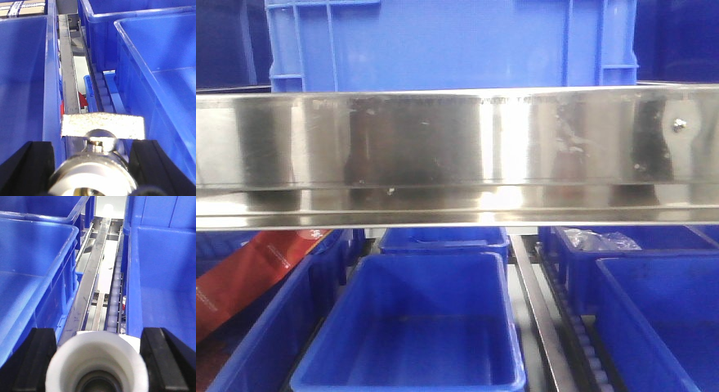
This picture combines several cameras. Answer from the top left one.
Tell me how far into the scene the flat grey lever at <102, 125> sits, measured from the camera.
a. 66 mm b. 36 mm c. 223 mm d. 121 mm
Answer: d
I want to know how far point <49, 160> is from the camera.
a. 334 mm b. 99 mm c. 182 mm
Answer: b
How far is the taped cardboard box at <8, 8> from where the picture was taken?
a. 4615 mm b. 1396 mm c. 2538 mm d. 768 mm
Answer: d
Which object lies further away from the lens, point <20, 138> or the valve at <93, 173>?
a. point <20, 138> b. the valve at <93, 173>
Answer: a
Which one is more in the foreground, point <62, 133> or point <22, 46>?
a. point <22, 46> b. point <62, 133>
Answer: b
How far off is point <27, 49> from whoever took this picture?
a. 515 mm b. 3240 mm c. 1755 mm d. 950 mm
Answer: a
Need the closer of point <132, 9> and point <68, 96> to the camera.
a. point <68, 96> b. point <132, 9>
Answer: a
